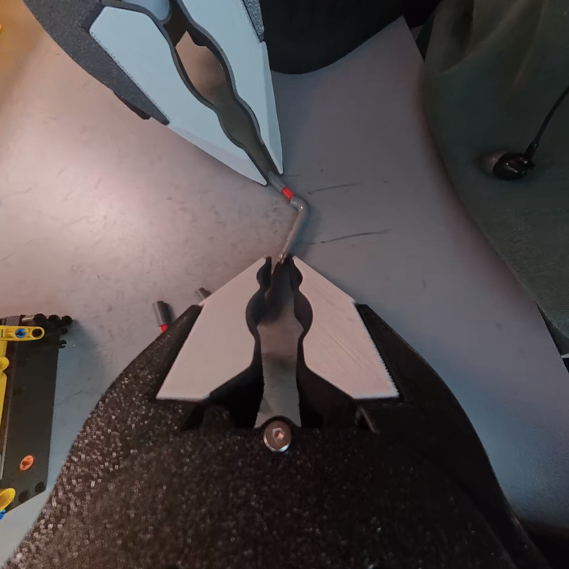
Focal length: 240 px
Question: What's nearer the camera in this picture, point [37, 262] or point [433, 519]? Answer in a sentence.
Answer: It looks like point [433, 519] is nearer.

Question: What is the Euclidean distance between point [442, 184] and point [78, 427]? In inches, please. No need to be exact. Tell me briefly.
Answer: Around 11 inches.

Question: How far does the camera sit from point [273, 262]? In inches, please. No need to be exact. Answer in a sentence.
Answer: Point [273, 262] sits about 6 inches away.

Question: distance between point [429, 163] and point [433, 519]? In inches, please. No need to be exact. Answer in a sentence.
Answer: The distance is about 7 inches.

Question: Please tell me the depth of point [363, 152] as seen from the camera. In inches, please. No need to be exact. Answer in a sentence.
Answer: Point [363, 152] sits about 7 inches away.

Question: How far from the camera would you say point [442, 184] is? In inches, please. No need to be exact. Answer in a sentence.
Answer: The depth is 6 inches.

